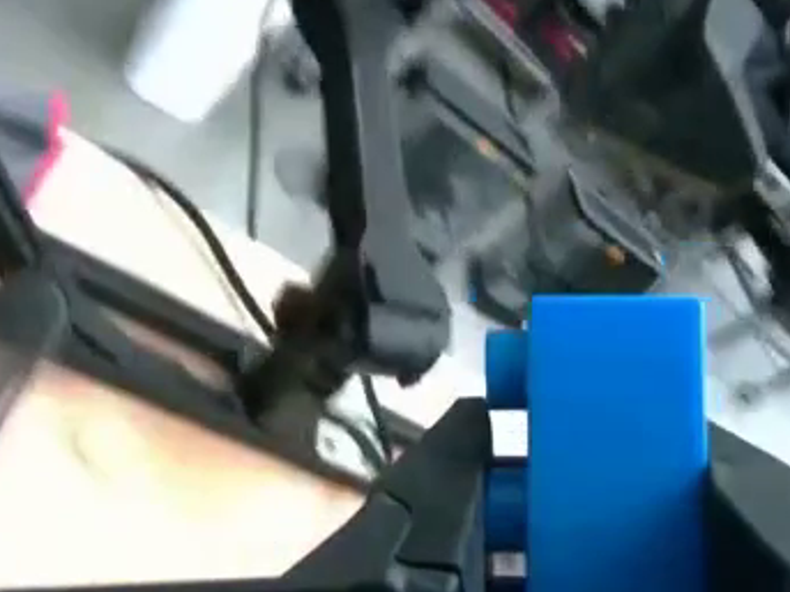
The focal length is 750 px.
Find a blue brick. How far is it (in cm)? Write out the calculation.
Location: (616, 473)
Edge pixels: (529, 503), (701, 500)
Size in the image = √((701 − 529)² + (503 − 500)²) = 172 px
Actual size ≈ 1.8 cm
Depth = focal length × actual size ÷ size in the image = 750 × 1.8 ÷ 172 = 7.8 cm
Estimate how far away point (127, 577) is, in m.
0.386
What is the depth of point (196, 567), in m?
0.418
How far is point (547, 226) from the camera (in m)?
2.545
